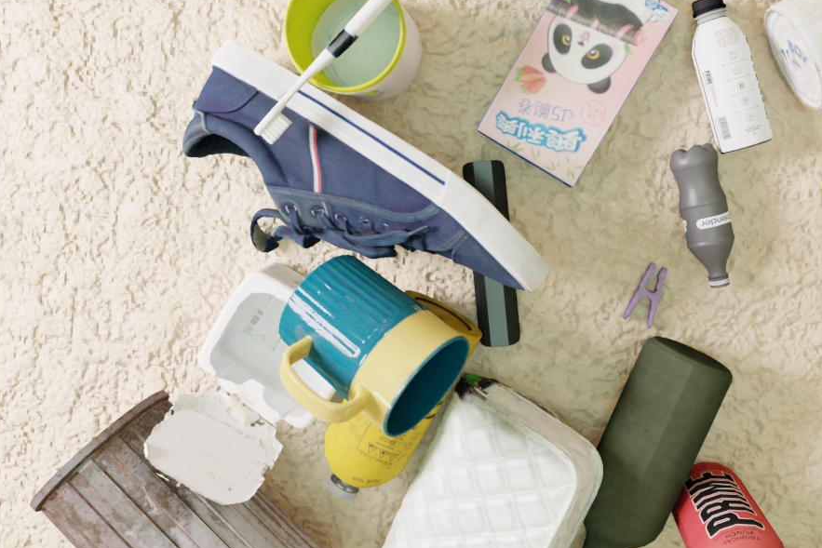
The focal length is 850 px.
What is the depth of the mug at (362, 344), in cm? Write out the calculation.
Edge pixels: (287, 301), (436, 406)
True size ~ 12.2 cm
Size in pixels = sqrt((436 - 287)**2 + (406 - 301)**2) = 182 px
Depth = focal length * true size / size in pixels = 850 * 12.2 / 182 = 57.0 cm
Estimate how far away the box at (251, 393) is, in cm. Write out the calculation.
Edge pixels: (302, 274), (179, 484)
True size ~ 18.6 cm
Size in pixels = sqrt((302 - 179)**2 + (484 - 274)**2) = 243 px
Depth = focal length * true size / size in pixels = 850 * 18.6 / 243 = 65.1 cm
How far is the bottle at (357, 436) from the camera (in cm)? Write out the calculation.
Edge pixels: (449, 307), (337, 495)
True size ~ 17.0 cm
Size in pixels = sqrt((449 - 337)**2 + (495 - 307)**2) = 219 px
Depth = focal length * true size / size in pixels = 850 * 17.0 / 219 = 66.0 cm
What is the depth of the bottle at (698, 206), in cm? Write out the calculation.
Edge pixels: (691, 146), (719, 287)
True size ~ 11.0 cm
Size in pixels = sqrt((719 - 691)**2 + (287 - 146)**2) = 144 px
Depth = focal length * true size / size in pixels = 850 * 11.0 / 144 = 64.9 cm
